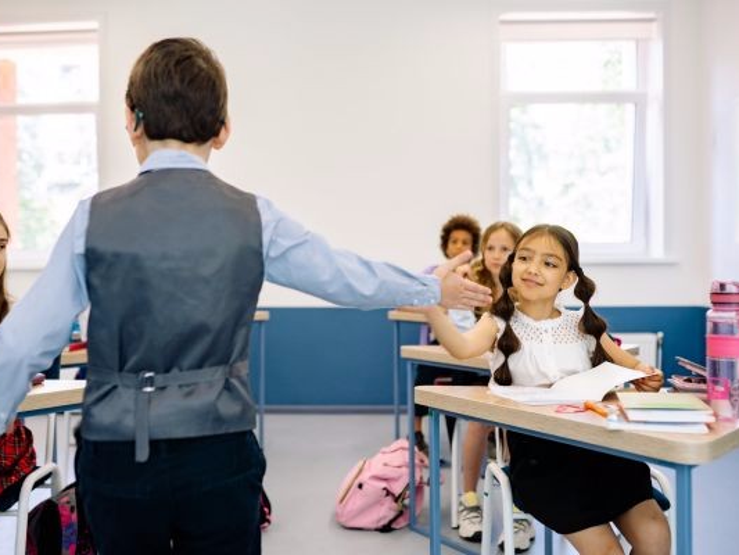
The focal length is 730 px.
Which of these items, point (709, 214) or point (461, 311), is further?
point (709, 214)

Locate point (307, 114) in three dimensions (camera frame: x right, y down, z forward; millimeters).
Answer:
(-436, -1138, 5057)

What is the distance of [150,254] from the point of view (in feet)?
3.50

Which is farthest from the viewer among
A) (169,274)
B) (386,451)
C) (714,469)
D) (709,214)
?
(709,214)

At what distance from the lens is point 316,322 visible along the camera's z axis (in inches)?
199

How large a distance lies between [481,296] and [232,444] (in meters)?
0.55

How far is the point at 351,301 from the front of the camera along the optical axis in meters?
1.22

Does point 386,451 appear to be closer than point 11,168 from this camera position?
Yes

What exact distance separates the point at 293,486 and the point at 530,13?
11.8 feet

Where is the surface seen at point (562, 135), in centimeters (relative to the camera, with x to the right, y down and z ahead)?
(138, -101, 521)

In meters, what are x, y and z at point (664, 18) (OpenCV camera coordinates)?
(2.01, -1.76, 5.00)

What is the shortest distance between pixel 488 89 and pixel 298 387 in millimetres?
2451

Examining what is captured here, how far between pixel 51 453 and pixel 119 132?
3230mm

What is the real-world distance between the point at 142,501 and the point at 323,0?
14.9 ft

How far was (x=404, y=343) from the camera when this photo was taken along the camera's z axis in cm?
502

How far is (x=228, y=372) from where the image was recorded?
1123 mm

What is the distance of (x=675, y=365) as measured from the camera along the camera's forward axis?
4.93 m

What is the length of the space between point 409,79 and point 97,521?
435cm

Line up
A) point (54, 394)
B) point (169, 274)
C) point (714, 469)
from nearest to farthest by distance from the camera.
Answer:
point (169, 274) → point (54, 394) → point (714, 469)

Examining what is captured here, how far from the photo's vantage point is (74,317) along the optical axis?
3.68 ft

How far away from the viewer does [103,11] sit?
506cm

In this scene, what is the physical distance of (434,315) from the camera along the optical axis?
4.85ft
